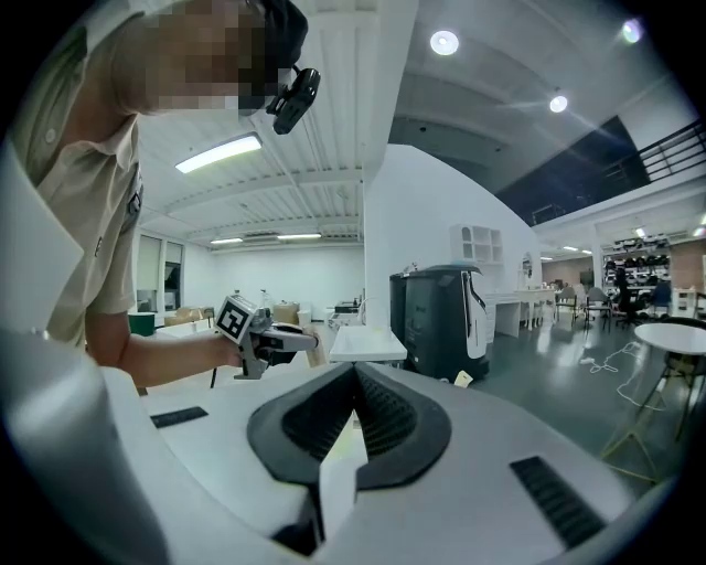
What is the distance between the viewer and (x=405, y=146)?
2.653m

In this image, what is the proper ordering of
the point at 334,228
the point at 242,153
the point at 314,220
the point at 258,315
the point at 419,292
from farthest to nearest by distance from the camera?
the point at 334,228, the point at 314,220, the point at 242,153, the point at 419,292, the point at 258,315

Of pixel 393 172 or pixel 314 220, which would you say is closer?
pixel 393 172

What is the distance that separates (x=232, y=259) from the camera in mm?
5129

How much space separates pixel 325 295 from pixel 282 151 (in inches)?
163.62

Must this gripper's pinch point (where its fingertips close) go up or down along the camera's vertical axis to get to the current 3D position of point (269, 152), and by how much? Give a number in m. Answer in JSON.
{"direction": "up", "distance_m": 1.696}

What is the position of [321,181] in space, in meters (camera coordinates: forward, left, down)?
(2.169, 0.497, -1.433)

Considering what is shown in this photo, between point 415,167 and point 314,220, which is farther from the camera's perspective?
point 314,220

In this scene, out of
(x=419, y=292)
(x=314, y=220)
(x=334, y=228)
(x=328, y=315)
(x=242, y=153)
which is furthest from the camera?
(x=328, y=315)

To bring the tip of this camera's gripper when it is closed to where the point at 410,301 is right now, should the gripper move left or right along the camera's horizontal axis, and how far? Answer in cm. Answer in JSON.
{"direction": "right", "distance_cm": 53.9}

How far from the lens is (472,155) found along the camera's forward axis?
4728 millimetres

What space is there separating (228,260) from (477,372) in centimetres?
708.0

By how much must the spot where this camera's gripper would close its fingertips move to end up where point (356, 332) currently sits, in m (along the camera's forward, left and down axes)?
(1.362, -0.015, 0.423)

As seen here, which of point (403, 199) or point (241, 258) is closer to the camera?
point (403, 199)

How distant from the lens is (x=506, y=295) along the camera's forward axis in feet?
6.709

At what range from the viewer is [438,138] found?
4244mm

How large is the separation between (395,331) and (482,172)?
800.0 centimetres

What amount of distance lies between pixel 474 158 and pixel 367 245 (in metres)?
7.174

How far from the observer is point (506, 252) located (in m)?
2.523

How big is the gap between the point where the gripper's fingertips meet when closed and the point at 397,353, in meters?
0.969

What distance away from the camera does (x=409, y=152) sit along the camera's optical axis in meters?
2.646

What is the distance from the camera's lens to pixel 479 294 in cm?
127.3

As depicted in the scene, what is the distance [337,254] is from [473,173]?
6.556 metres

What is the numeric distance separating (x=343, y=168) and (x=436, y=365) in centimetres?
267.5

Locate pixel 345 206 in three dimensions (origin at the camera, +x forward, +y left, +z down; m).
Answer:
(3.396, 0.218, -1.585)

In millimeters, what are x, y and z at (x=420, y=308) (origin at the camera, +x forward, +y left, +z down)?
(1347, -551, 238)

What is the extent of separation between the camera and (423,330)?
4.278 ft
